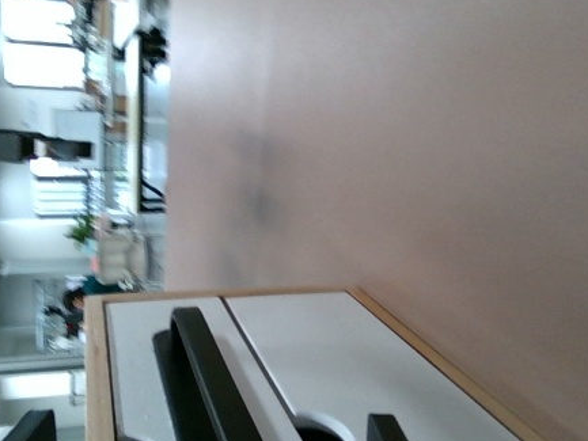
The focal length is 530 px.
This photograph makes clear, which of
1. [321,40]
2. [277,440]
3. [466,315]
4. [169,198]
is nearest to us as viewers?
[277,440]

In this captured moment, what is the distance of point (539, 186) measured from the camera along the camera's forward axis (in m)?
0.257

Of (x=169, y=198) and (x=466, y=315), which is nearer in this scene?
(x=466, y=315)

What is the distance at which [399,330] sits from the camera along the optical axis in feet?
1.133

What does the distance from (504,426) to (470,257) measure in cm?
9.1

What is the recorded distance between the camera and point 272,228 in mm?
604

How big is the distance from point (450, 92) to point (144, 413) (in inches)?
9.58

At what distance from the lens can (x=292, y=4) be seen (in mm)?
546

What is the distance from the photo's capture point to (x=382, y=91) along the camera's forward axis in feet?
1.272

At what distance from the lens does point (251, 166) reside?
0.673 metres

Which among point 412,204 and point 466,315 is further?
point 412,204

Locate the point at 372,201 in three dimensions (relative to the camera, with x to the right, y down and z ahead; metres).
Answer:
(0.058, -0.014, 0.399)

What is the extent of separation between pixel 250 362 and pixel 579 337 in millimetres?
157

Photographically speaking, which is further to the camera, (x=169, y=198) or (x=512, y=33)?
(x=169, y=198)

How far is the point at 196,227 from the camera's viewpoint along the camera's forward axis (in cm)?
99.1

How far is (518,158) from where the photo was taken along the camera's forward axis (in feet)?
0.885

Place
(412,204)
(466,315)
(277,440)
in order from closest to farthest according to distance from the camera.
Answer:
(277,440)
(466,315)
(412,204)

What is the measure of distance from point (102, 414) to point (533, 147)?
0.236 metres

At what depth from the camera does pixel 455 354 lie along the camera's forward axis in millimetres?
311

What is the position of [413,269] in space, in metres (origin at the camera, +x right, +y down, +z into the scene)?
(0.078, 0.032, 0.351)

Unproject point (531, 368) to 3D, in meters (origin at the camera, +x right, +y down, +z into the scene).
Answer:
(0.114, 0.071, 0.260)

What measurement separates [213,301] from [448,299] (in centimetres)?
15.1

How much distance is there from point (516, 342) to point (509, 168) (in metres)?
0.087
